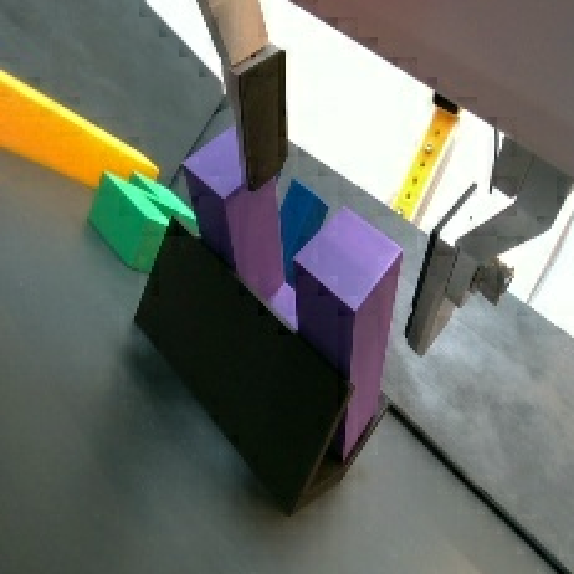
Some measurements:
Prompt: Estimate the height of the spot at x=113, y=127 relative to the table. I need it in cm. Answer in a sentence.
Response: Measured up from the table, the spot at x=113, y=127 is at 3.6 cm.

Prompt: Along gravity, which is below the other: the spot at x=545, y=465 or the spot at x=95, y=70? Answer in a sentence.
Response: Of the spot at x=545, y=465 and the spot at x=95, y=70, the spot at x=545, y=465 is lower.

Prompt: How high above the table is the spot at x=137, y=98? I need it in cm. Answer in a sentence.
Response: Relative to the table, the height of the spot at x=137, y=98 is 7.2 cm.

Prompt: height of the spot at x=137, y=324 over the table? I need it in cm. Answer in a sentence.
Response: Measured up from the table, the spot at x=137, y=324 is at 0.0 cm.

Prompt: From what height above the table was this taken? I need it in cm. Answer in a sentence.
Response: The lens's height over the table is 8.4 cm.

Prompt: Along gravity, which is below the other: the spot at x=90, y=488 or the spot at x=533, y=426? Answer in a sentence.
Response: The one that's lower is the spot at x=90, y=488.

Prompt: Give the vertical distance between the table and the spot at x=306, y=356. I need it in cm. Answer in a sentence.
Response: Measured up from the table, the spot at x=306, y=356 is at 4.6 cm.

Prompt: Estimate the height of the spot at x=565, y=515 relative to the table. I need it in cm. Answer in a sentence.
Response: The spot at x=565, y=515 is 3.0 cm above the table.

